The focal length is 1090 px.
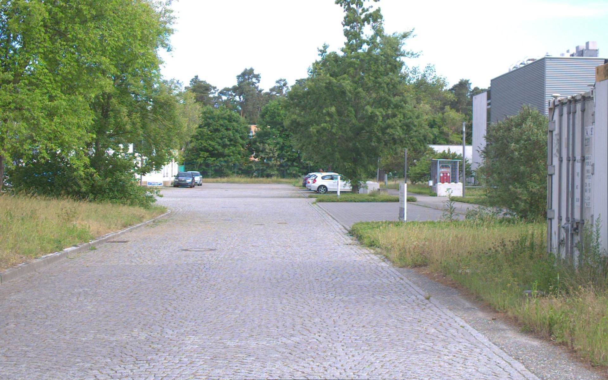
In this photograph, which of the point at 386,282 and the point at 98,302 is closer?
the point at 98,302

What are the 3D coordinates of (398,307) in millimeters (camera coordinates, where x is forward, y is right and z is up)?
(12772, 1135, -1423)

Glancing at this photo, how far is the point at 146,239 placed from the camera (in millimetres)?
27603

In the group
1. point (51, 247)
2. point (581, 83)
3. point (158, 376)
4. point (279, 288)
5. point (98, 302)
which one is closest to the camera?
point (158, 376)

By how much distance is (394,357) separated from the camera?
9.26 meters

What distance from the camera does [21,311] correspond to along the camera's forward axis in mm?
13086

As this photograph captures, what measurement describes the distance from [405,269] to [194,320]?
23.7 feet

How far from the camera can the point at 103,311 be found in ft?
41.8

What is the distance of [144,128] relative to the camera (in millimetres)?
36225

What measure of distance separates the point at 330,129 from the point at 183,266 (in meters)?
45.5

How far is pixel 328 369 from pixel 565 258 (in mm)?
7217

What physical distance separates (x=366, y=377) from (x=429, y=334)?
98.3 inches

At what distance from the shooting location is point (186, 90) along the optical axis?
124ft

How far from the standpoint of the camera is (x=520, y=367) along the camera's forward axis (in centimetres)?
886

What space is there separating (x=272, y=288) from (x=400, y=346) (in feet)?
17.5

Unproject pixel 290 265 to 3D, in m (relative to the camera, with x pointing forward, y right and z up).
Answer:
(19.19, -0.20, -1.39)

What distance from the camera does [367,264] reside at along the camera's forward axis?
19802mm

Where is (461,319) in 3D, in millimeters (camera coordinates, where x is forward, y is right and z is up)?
(11823, 1743, -1444)

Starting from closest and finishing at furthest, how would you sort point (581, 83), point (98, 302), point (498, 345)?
point (498, 345), point (98, 302), point (581, 83)

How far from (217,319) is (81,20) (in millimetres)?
19128

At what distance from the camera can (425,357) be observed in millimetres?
9321

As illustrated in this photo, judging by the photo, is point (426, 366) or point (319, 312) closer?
point (426, 366)

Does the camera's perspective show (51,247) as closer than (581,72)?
Yes
